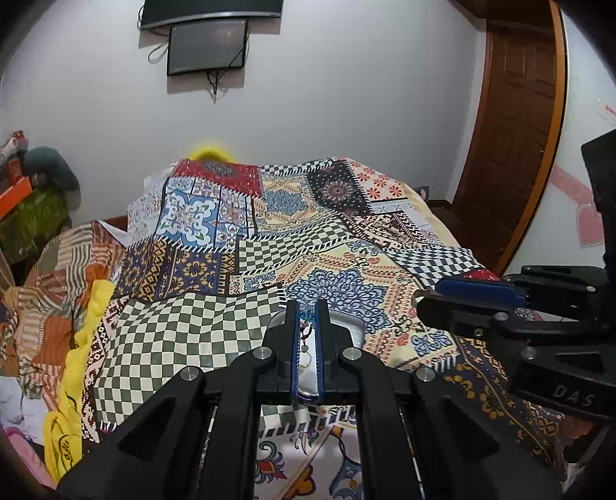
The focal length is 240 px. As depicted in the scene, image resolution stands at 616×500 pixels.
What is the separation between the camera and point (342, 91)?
1.16 metres

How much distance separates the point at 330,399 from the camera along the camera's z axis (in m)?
0.07

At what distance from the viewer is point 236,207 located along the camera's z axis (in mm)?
506

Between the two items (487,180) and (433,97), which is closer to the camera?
(433,97)

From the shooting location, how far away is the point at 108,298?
1.004 feet

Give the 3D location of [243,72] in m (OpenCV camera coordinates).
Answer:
(-0.337, -0.910, 0.943)

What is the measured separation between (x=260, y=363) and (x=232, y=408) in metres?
0.02

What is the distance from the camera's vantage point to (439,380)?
6.1 centimetres

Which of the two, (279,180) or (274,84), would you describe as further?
(274,84)

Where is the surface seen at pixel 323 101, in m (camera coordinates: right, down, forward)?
(0.089, -0.843, 1.179)

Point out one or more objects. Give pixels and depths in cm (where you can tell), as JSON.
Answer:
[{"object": "patchwork bedspread", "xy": [185, 335], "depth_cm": 23.0}, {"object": "wooden door", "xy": [516, 135]}]

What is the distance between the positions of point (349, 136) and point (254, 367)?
1.52 meters

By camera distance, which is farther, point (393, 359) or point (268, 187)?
point (268, 187)

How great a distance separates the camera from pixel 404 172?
5.517 feet

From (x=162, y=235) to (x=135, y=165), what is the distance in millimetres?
1071

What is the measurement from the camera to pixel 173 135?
1.01 metres

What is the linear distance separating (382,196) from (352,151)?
3.089 feet

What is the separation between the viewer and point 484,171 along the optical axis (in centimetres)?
150.3
